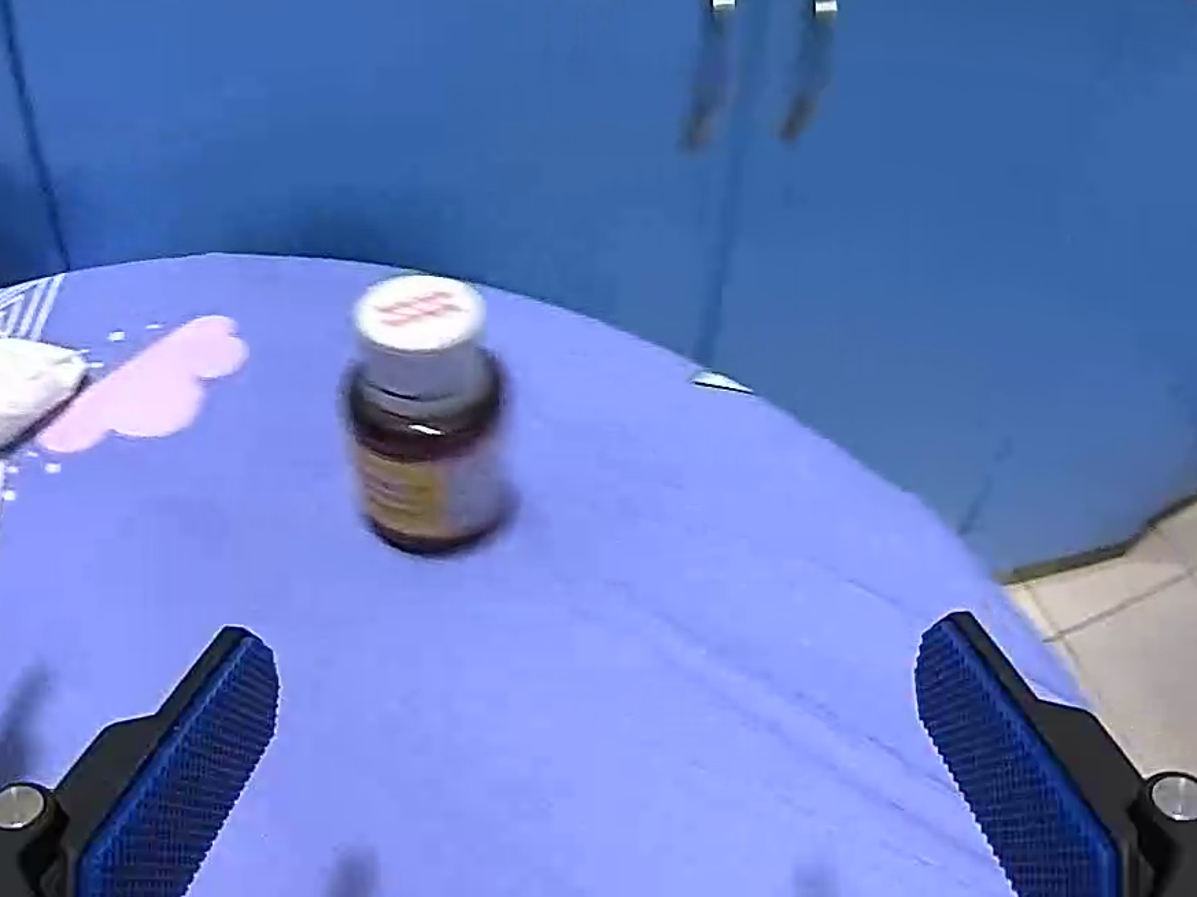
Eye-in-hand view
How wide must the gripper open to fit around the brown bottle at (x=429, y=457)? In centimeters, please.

roughly 4.1 cm

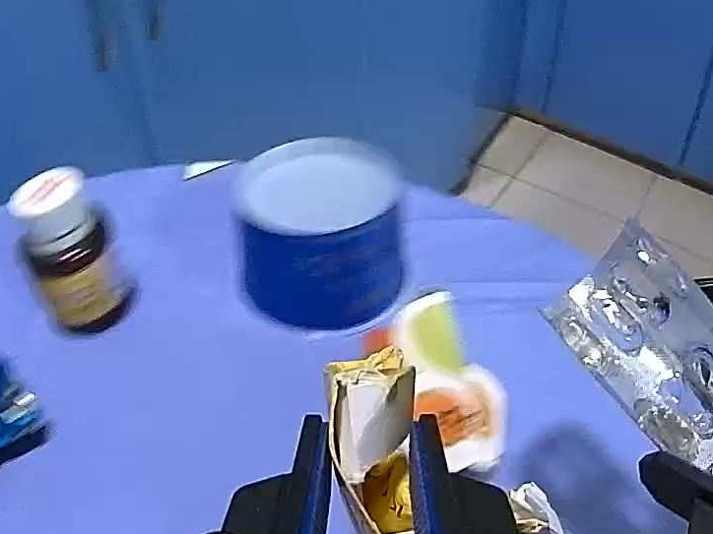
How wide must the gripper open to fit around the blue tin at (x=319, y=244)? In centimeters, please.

roughly 6.9 cm

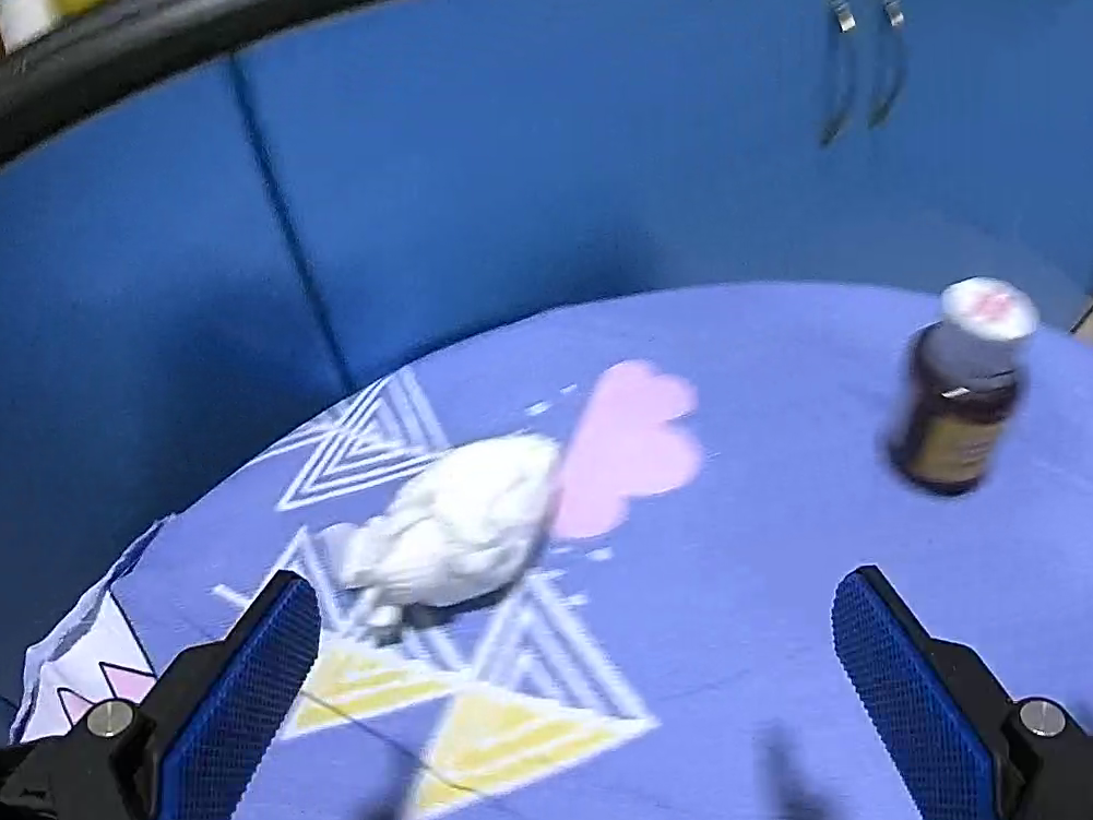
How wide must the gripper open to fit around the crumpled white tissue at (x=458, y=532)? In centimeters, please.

roughly 4.5 cm

